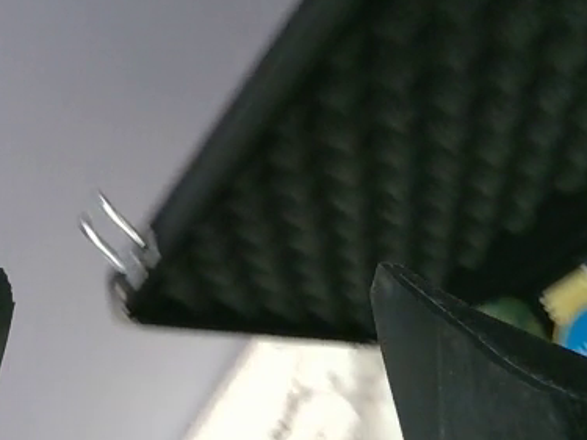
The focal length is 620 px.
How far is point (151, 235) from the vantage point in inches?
10.83

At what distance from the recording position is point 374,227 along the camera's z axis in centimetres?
32.7

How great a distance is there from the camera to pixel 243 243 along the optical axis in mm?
302

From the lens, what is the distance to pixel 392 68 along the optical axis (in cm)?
23.8

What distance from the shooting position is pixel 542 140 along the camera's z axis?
30.5 centimetres

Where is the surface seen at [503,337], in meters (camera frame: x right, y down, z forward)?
(0.033, 0.018, 0.102)

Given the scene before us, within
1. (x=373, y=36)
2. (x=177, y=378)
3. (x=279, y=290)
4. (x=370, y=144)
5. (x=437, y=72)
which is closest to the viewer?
(x=373, y=36)

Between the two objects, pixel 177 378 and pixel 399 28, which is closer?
pixel 399 28

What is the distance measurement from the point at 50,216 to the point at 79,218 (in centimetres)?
2.0

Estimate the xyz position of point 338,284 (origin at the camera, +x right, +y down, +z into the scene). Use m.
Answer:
(0.025, 0.037, 0.362)

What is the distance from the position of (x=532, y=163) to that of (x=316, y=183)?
11.5 cm

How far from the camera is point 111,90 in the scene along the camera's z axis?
1.252ft

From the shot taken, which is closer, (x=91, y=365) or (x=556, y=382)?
(x=556, y=382)

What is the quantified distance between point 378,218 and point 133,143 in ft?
0.610

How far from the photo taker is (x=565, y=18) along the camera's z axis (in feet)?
0.805

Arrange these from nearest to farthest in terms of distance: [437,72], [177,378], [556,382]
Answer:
[556,382]
[437,72]
[177,378]

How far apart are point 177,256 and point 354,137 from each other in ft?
0.321

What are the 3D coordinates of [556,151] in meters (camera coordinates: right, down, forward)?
(0.128, -0.034, 0.319)

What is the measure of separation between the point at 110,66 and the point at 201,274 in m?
0.153

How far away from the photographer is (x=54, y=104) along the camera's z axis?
36.9 centimetres

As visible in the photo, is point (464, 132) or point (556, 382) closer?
point (556, 382)

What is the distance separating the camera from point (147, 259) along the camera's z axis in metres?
0.280

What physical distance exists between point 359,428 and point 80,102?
323 millimetres
